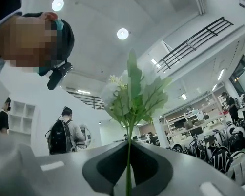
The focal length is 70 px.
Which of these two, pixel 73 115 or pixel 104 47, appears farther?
pixel 104 47

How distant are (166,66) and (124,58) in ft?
9.014

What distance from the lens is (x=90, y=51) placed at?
4362mm

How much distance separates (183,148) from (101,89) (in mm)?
7297

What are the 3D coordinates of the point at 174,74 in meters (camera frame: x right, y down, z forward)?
(1.751, -0.845, 2.165)

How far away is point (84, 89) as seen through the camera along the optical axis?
6.910m

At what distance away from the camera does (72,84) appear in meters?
6.071

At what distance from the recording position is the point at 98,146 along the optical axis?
1.733 metres

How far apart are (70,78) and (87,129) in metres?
5.684

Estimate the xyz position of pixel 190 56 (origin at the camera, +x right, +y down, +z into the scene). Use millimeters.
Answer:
(2138, -1406, 1651)

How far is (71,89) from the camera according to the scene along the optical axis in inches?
251.09

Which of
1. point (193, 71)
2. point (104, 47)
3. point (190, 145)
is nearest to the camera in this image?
point (190, 145)

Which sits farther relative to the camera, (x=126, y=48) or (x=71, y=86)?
(x=71, y=86)

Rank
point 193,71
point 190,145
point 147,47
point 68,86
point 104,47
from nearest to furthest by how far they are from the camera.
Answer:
point 190,145, point 193,71, point 147,47, point 104,47, point 68,86

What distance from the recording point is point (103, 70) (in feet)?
18.702

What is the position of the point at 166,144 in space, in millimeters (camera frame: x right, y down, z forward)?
(1368, 1492, 1820)

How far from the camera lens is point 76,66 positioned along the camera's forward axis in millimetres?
4967

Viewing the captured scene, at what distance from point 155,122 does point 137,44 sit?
13.980ft

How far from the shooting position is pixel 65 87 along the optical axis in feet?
20.358

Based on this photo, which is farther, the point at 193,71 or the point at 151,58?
the point at 151,58

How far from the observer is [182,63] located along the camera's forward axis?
1879 millimetres

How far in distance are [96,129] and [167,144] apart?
2288 millimetres

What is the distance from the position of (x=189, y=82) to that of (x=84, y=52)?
6.110 meters
